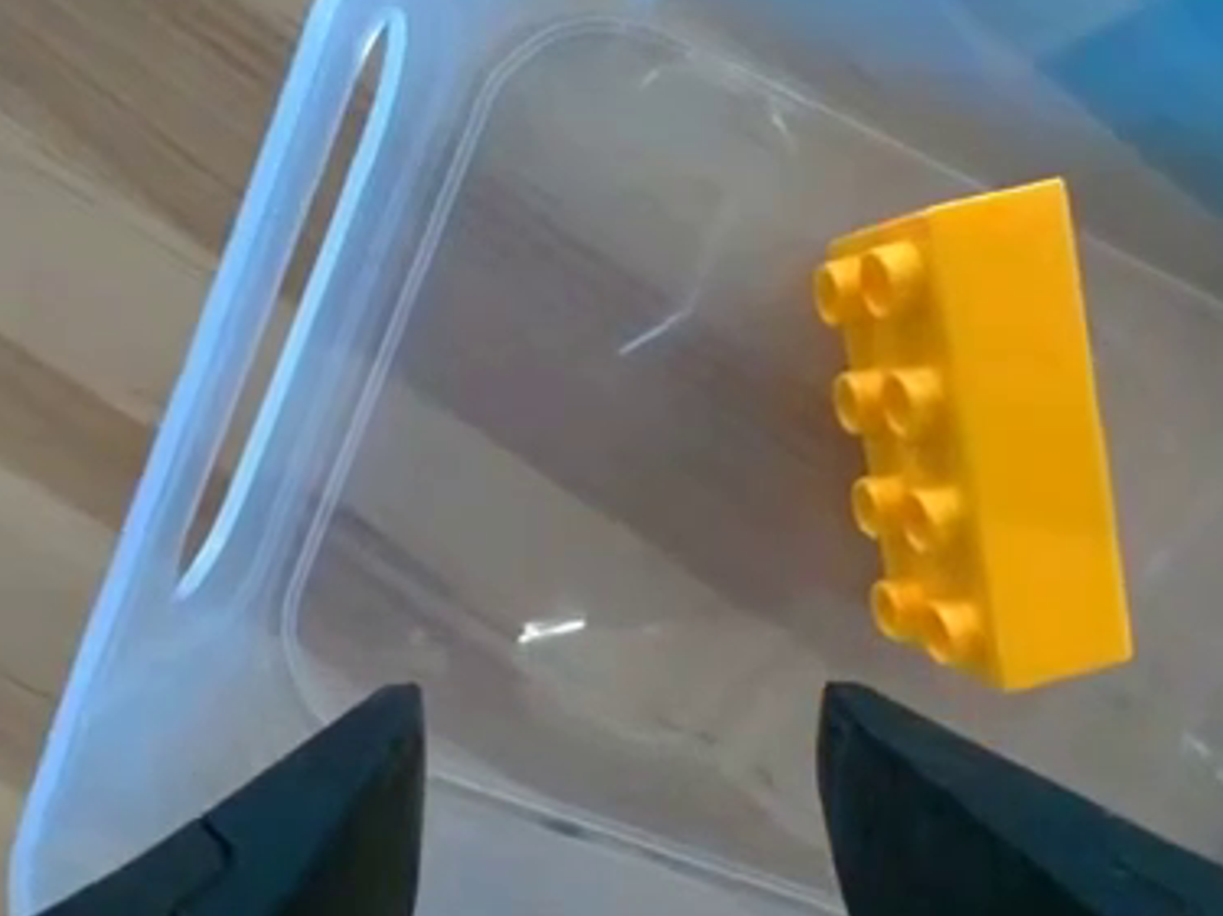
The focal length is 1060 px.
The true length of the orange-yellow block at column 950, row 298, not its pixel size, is 63 mm.
